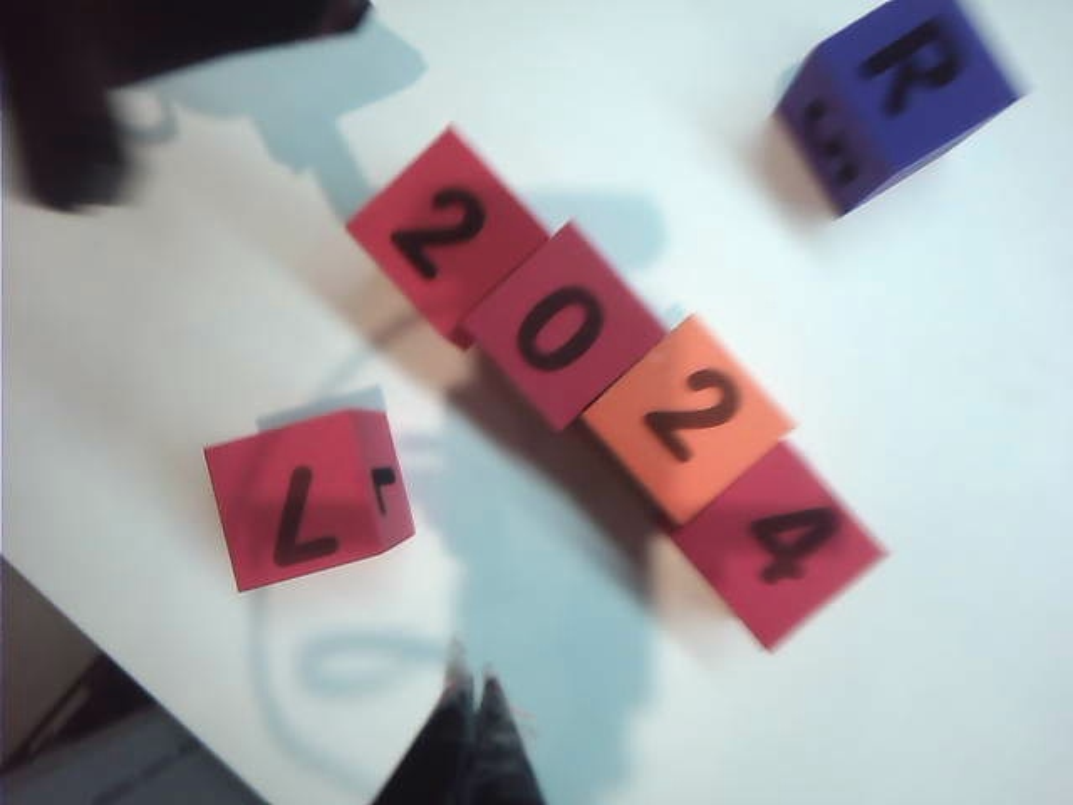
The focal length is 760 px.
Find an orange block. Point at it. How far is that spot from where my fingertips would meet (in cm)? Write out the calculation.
Where the fingertips would meet: pixel (474, 696), depth ≈ 9.6 cm
Orange block: pixel (688, 420), depth ≈ 25.2 cm
Ahead = object depth − fingertip depth = 25.2 − 9.6 = 15.6 cm
Right of the fingertips ≈ 5.6 cm
Down from the fingertips ≈ -3.0 cm
Straight-line distance = √(ahead² + right² + down²) = √(15.6² + 5.6² + (-3.0)²) = 16.8 cm
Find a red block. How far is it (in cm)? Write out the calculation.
Pixel: (311, 493)
Edge pixels: (221, 519), (399, 472)
Size in pixels = √((399 − 221)² + (519 − 472)²) = 184 px
Real size ≈ 6.5 cm
Depth = focal length × real size ÷ size in pixels = 760 × 6.5 ÷ 184 = 26.8 cm
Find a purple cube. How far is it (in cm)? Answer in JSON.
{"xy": [889, 93], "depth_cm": 25.1}
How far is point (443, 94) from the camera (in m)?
0.308
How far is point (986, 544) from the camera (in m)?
0.297
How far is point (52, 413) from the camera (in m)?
0.311
